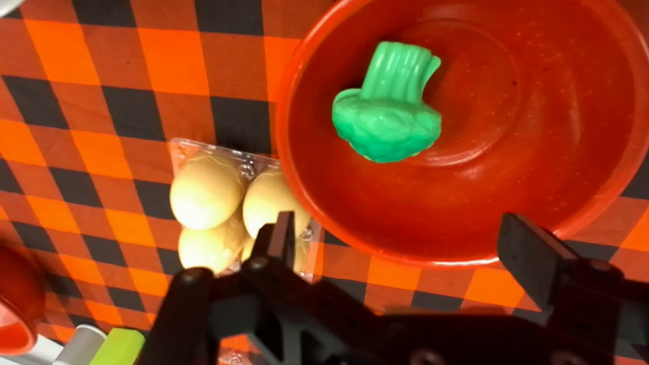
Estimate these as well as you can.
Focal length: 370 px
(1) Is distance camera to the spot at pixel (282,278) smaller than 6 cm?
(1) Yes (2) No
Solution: (2) No
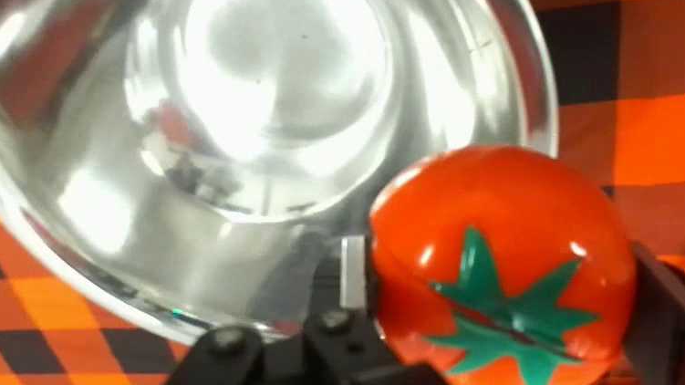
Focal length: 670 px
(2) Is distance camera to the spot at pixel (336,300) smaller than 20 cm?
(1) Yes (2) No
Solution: (1) Yes
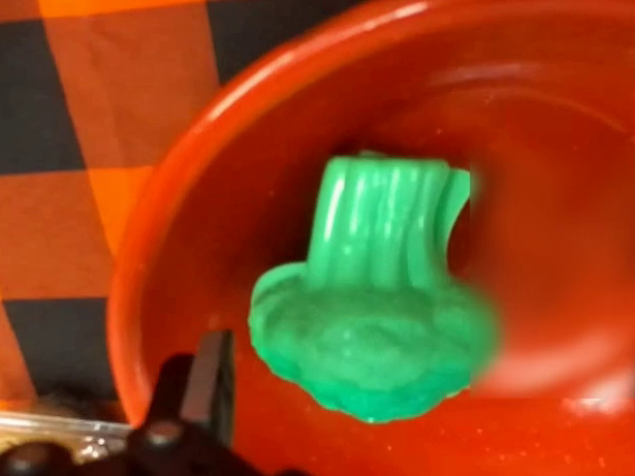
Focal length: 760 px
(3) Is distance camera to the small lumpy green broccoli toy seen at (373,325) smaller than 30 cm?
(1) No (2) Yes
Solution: (2) Yes
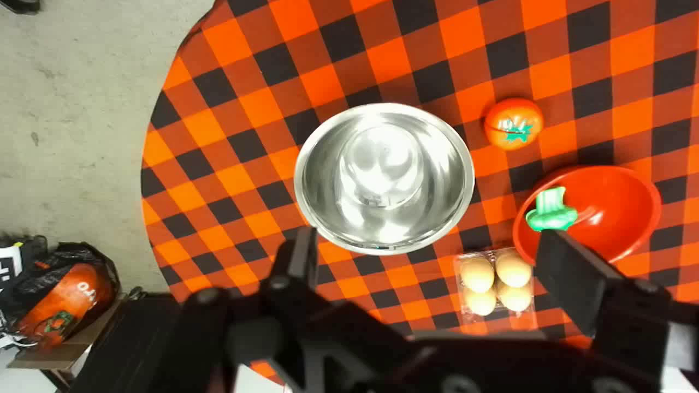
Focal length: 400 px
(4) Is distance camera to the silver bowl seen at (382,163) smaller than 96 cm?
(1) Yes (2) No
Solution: (1) Yes
